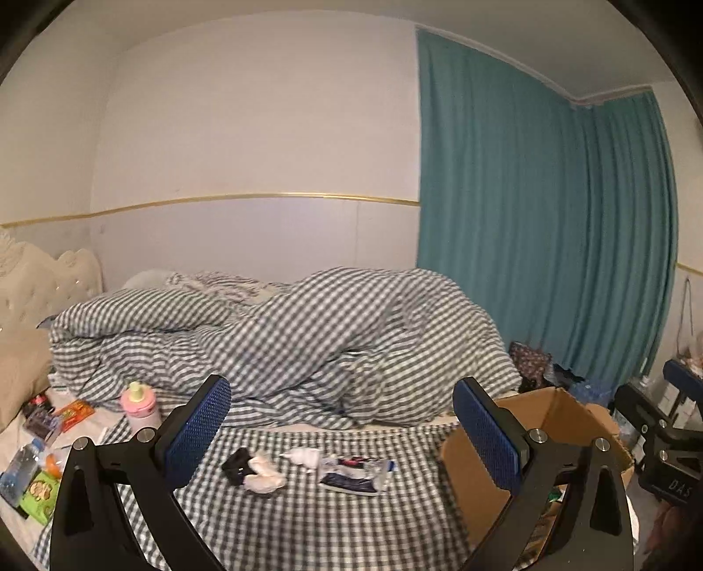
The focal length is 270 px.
What's the depth to the spot at (541, 283) (meters)? A rough figure will do. About 1.63 metres from the camera.
Compute the depth difference, the spot at (161, 194) minus the spot at (422, 305). [meters] A rough figure will do. About 0.52 metres.
which is deeper the spot at (235, 472) or the spot at (476, 462) That's the spot at (235, 472).
Camera-to-spot at (330, 493) range (meters)? A rough figure will do. Its depth is about 0.40 metres.
What's the camera's distance to the spot at (154, 422) (meters)? A rough figure will do. It's about 0.43 metres away.
